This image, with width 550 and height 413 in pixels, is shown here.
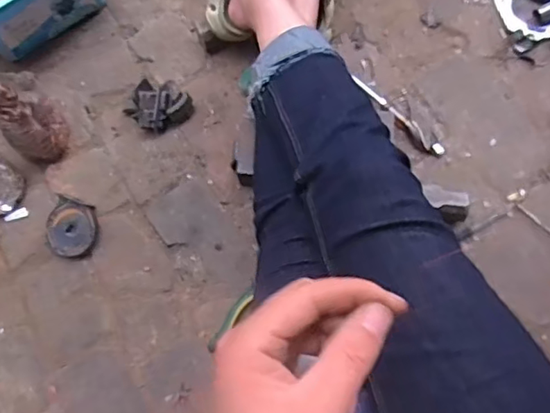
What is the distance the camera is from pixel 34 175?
0.884 metres

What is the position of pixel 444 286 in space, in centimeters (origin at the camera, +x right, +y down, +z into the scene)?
(14.6, 6.9, 50.4)

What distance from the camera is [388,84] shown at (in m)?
0.899

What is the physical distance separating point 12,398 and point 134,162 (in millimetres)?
402

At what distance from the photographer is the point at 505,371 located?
1.553ft

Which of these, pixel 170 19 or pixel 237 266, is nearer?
pixel 237 266

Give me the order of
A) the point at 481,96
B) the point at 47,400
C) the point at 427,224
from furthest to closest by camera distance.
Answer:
the point at 481,96
the point at 47,400
the point at 427,224

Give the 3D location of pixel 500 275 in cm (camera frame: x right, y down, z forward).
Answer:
(31.1, 9.5, 81.8)

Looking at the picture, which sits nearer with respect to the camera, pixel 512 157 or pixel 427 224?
pixel 427 224

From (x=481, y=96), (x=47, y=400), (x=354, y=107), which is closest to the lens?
(x=354, y=107)

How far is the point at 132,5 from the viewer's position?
3.119ft

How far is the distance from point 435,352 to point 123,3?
78.2cm

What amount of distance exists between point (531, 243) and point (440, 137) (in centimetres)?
19.4

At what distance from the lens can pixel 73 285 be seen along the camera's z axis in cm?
83.7

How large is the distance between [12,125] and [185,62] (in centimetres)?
29.8

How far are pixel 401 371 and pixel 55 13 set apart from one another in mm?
778

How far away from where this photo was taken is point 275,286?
628 mm

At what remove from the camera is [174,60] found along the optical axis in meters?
0.918

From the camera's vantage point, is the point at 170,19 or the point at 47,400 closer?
the point at 47,400

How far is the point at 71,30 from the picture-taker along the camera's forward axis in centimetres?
96.5

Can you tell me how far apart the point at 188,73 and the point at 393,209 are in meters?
0.507

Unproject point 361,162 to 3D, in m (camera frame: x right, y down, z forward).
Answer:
(0.082, -0.043, 0.550)

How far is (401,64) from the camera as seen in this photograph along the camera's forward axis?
90.5 centimetres
